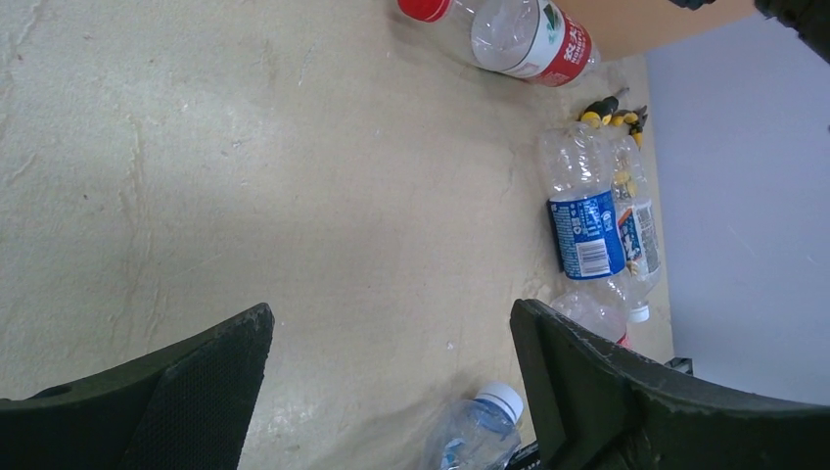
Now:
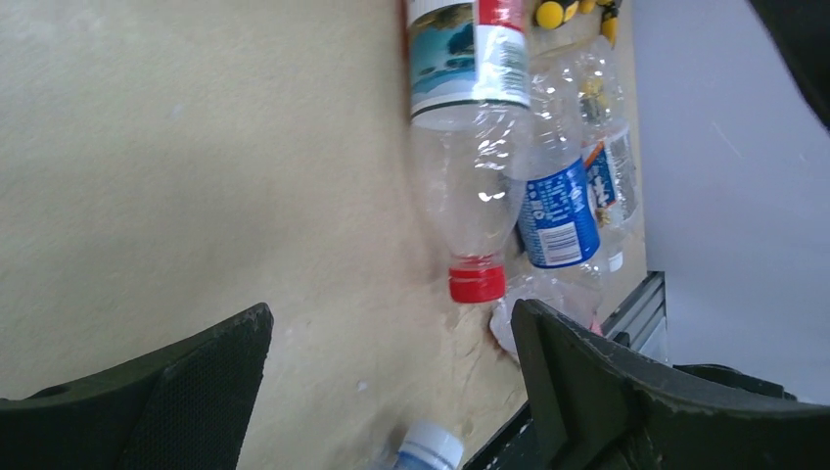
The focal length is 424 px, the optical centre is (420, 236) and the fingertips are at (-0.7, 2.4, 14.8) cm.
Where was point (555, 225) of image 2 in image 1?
[589, 240]
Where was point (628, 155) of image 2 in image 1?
[651, 222]
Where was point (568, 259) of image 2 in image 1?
[598, 272]
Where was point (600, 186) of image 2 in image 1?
[629, 243]
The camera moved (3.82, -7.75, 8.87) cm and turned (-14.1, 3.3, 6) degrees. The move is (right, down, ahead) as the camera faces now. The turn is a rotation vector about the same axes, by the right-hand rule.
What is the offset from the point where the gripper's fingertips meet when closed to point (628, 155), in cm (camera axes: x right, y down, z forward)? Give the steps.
Same point in image 1: (651, 222)
Lens distortion: small
Without the rotation = (651, 222) rotated by (14.1, -3.3, -6) degrees = (622, 93)
Disparity in y = 93 - 155 = -62 px
Pixels from centre = 93 - 236 = -143 px
Depth = (focal length * move down - pixels from centre * move ahead) / disparity = (424 * (-7.75) - (-143) * 8.87) / (-62) = (-3286 - (-1268.41)) / (-62) = -2017.59 / (-62) = 32.5 cm
Right of the camera ≈ 16.2 cm
Down from the camera ≈ -6.3 cm
From the fingertips = (right, down, depth) - fingertips = (16.2, -6.3, 32.5) - (-0.7, 2.4, 14.8) = (16.9, -8.7, 17.7) cm
Between the fingers? no
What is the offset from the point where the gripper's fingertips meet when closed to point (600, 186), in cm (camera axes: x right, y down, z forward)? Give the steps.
Same point in image 1: (629, 243)
Lens distortion: small
Without the rotation = (629, 243) rotated by (14.1, -3.3, -6) degrees = (600, 117)
Disparity in y = 117 - 186 = -69 px
Pixels from centre = 117 - 236 = -119 px
Depth = (focal length * move down - pixels from centre * move ahead) / disparity = (424 * (-7.75) - (-119) * 8.87) / (-69) = (-3286 - (-1055.53)) / (-69) = -2230.47 / (-69) = 32.3 cm
Right of the camera = (x - centre x) * depth / focal length = (600 - 420) * 32.3 / 424 = 13.7 cm
Down from the camera = (y - centre y) * depth / focal length = (186 - 236) * 32.3 / 424 = -3.8 cm
From the fingertips = (right, down, depth) - fingertips = (13.7, -3.8, 32.3) - (-0.7, 2.4, 14.8) = (14.4, -6.2, 17.5) cm
Between the fingers? no
